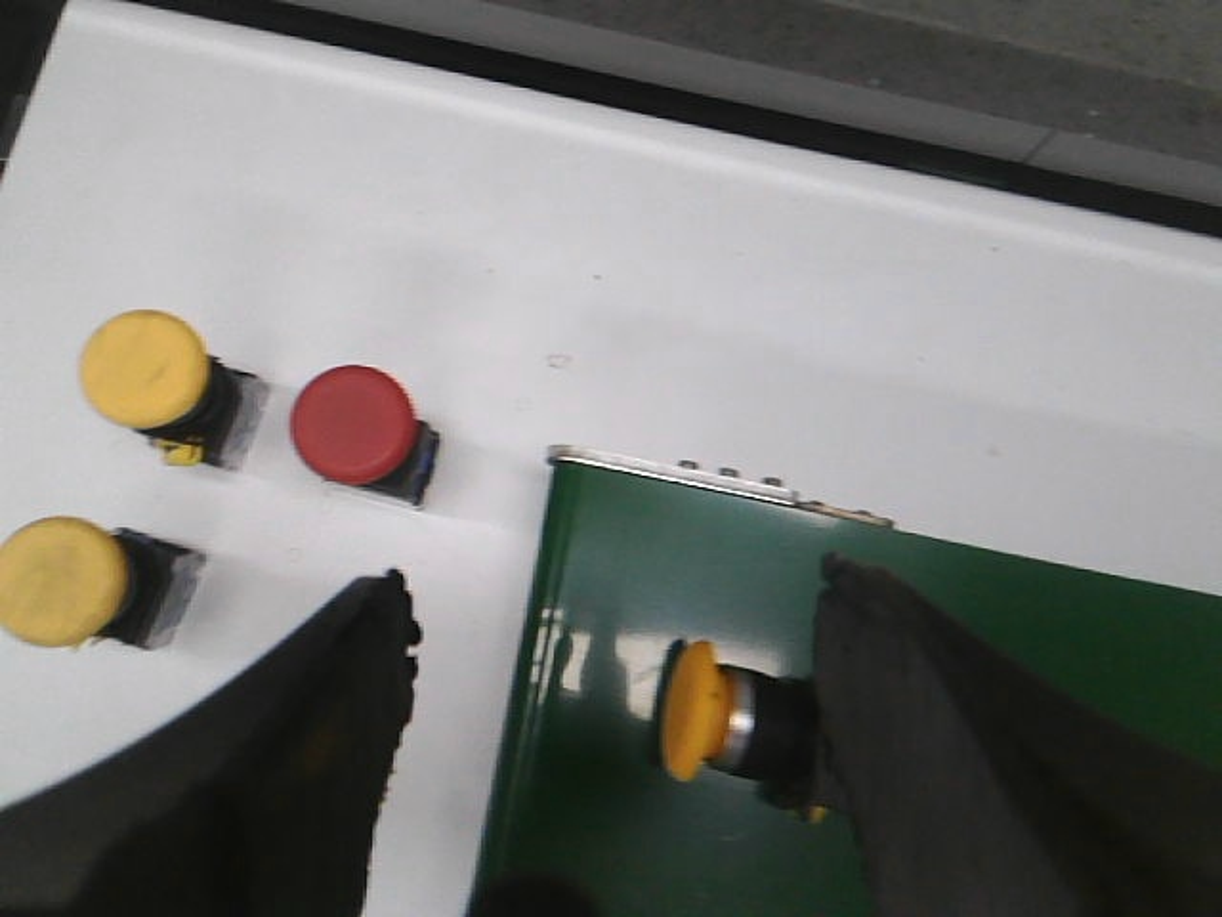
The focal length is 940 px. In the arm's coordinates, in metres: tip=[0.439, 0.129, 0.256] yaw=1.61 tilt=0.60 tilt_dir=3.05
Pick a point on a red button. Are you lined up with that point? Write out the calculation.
Red button: pixel (354, 425)
Going straight down, the gripper lands at: (538, 659)
Offset right in the picture ≈ -0.061 m
Offset up in the picture ≈ 0.069 m
Picture right, in the arm's axes = (cos(yaw), sin(yaw)) = (cos(1.61), sin(1.61)) = (-0.039, 0.999)
Picture up, in the arm's axes = (-sin(yaw), cos(yaw)) = (-0.999, -0.039)
Move = offset right × picture right + offset up × picture up = -0.061 × (-0.039, 0.999) + 0.069 × (-0.999, -0.039) = (-0.067, -0.064) m
Goal = tip + move = (0.439, 0.129) + (-0.067, -0.064) = (0.372, 0.065) m
Distance to move = √((-0.067)² + (-0.064)²) = 0.093 m
Lined up (within 0.02 m)? 0.093 ≥ 0.02, so no
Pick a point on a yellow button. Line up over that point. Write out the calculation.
Yellow button: pixel (62, 564)
Going straight down, the gripper lands at: (538, 659)
Offset right in the picture ≈ -0.140 m
Offset up in the picture ≈ 0.025 m
Picture right, in the arm's axes = (cos(yaw), sin(yaw)) = (cos(1.61), sin(1.61)) = (-0.039, 0.999)
Picture up, in the arm's axes = (-sin(yaw), cos(yaw)) = (-0.999, -0.039)
Move = offset right × picture right + offset up × picture up = -0.140 × (-0.039, 0.999) + 0.025 × (-0.999, -0.039) = (-0.020, -0.141) m
Goal = tip + move = (0.439, 0.129) + (-0.020, -0.141) = (0.419, -0.012) m
Distance to move = √((-0.020)² + (-0.141)²) = 0.142 m
Lined up already (within 0.02 m)? 0.142 ≥ 0.02, so no
